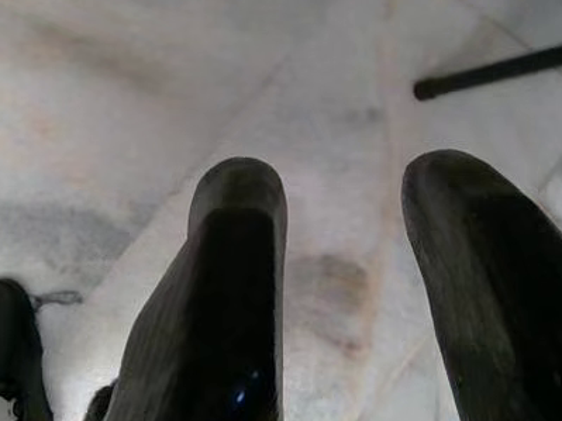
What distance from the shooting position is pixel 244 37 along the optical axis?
62.1cm

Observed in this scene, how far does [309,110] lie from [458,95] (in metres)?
0.166

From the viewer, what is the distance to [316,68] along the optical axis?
24.57 inches

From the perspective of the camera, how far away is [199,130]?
62.5 cm

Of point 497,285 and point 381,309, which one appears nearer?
point 497,285

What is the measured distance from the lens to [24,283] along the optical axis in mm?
627

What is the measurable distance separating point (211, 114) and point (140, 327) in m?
0.573

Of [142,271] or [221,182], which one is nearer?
[221,182]

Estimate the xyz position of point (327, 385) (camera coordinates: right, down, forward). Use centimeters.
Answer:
(5.0, 18.7, 63.9)

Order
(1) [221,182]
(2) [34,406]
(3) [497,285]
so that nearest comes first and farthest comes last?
(3) [497,285] < (1) [221,182] < (2) [34,406]

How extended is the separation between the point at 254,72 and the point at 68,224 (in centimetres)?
26.4

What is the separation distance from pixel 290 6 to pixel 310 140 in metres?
0.151

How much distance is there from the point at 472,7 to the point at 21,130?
51.9cm

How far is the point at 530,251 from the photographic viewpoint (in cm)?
6.9

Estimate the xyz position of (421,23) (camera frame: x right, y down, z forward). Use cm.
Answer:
(15.7, -20.9, 62.4)

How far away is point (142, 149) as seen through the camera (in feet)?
2.048

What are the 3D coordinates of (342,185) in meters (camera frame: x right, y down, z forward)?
(0.067, -0.029, 0.628)

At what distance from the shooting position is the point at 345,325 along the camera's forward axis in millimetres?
636

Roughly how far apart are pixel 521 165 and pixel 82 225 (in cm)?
48.6

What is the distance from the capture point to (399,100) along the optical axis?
62.7cm

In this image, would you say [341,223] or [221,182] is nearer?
[221,182]

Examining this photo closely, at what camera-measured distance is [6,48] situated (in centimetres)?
61.6

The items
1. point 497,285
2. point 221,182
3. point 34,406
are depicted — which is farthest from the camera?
point 34,406
